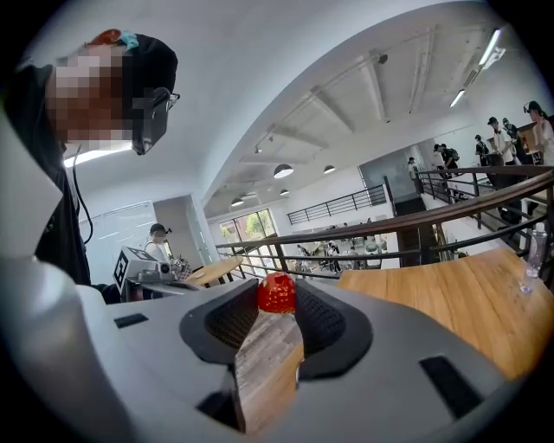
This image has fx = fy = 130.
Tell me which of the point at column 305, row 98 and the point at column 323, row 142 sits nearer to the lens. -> Between the point at column 305, row 98 and the point at column 323, row 142, the lens is nearest to the point at column 305, row 98.
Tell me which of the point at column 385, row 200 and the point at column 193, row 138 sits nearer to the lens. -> Between the point at column 385, row 200 and the point at column 193, row 138, the lens is nearest to the point at column 193, row 138.
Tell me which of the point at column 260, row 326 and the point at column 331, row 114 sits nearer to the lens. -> Between the point at column 260, row 326 and the point at column 331, row 114, the lens is nearest to the point at column 260, row 326.
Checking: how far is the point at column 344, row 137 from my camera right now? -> Relative to the camera, the point at column 344, row 137 sits at a depth of 3.3 m.
